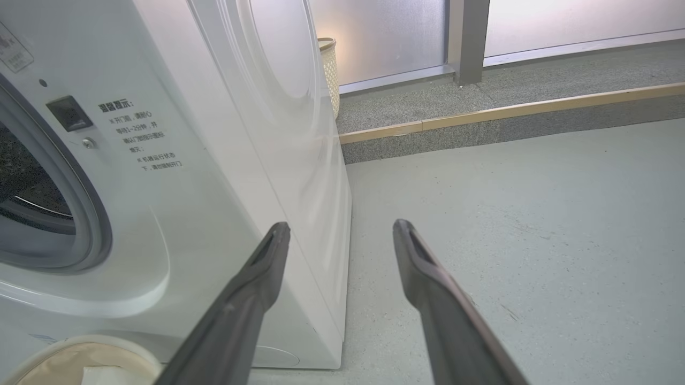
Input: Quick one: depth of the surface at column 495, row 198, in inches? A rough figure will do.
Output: approximately 28 in
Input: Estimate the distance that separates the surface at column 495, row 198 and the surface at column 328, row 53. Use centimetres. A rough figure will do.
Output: approximately 63 cm
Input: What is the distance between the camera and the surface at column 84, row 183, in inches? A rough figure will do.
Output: approximately 9 in
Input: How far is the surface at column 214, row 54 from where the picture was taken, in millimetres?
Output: approximately 180 mm
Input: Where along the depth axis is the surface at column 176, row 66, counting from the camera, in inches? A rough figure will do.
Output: approximately 6 in
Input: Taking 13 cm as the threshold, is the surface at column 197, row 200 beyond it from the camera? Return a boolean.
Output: true
